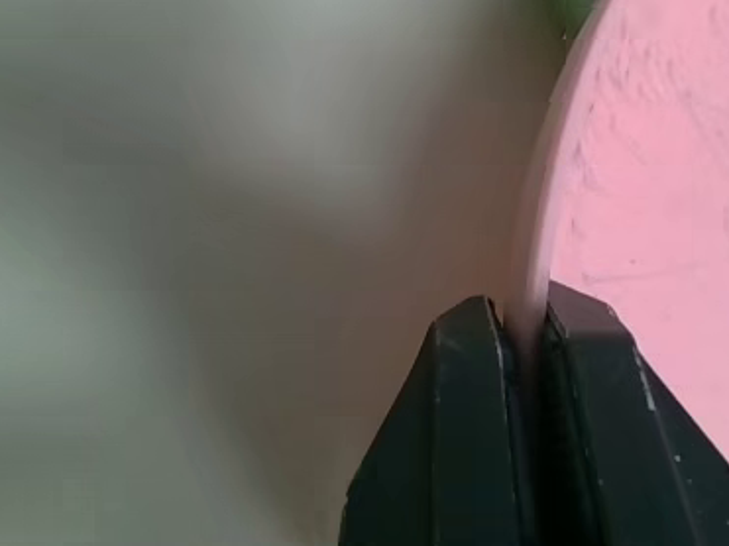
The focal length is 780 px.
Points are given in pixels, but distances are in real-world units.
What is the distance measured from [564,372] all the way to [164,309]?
72 millimetres

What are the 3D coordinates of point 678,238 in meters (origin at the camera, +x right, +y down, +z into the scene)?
(0.052, -0.006, 0.123)

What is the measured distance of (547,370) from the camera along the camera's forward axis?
0.078 meters

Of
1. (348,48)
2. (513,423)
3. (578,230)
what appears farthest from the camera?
(348,48)

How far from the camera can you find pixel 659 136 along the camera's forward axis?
0.404 feet

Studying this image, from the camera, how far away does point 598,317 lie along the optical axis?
8.1cm

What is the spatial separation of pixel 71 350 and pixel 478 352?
0.221ft

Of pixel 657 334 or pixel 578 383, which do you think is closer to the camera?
pixel 578 383

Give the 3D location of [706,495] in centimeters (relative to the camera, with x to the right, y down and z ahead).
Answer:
(2.9, 1.9, 6.3)

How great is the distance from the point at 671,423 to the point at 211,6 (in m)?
0.110

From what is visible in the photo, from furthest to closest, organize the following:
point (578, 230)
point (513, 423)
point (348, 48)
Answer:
point (348, 48), point (578, 230), point (513, 423)

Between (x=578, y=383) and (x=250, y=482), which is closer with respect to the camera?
(x=578, y=383)

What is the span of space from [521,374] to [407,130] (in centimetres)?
8.7

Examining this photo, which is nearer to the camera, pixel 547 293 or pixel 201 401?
pixel 547 293

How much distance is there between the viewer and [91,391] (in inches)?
4.60

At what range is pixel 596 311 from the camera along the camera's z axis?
3.23 inches

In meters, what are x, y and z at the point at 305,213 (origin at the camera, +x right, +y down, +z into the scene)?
(-0.010, -0.011, 0.142)

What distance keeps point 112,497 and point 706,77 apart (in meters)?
0.116

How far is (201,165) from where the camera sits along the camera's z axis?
0.134 metres

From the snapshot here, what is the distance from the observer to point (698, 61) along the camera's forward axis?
128 millimetres

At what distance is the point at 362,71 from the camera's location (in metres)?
0.156

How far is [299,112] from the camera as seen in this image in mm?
146

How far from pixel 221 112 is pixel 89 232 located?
0.032 metres
